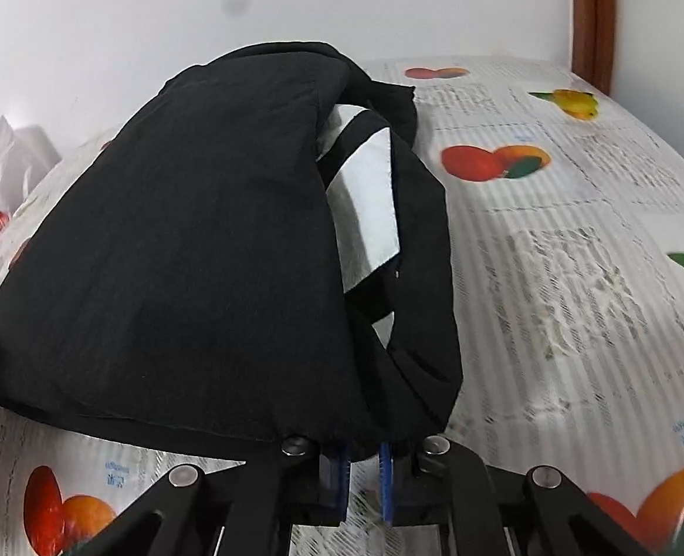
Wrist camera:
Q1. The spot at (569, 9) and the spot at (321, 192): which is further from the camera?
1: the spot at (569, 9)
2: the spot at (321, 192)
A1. 1

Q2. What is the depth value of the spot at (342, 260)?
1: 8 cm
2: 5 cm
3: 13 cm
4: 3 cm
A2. 3

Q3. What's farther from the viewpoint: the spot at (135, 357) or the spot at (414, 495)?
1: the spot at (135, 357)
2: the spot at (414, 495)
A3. 1

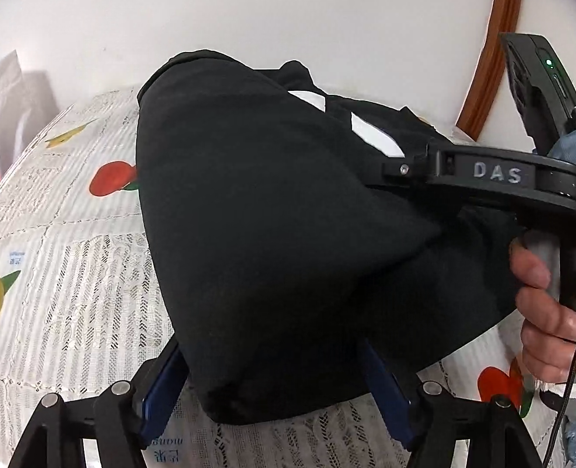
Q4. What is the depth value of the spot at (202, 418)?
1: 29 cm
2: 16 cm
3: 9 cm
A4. 3

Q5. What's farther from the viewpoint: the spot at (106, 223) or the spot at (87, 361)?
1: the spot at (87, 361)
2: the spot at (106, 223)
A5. 2

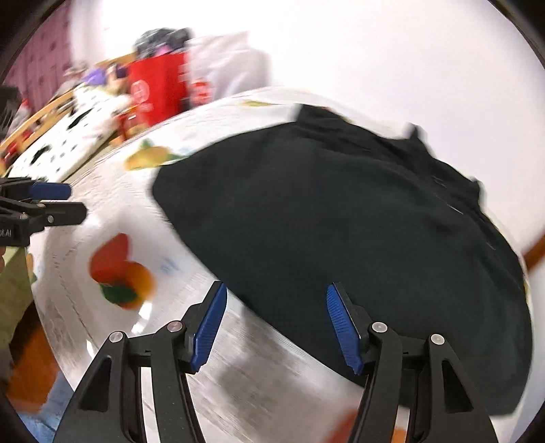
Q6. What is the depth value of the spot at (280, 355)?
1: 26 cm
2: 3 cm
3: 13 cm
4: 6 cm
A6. 3

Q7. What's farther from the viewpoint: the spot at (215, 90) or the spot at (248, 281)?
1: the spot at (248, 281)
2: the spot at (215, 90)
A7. 2

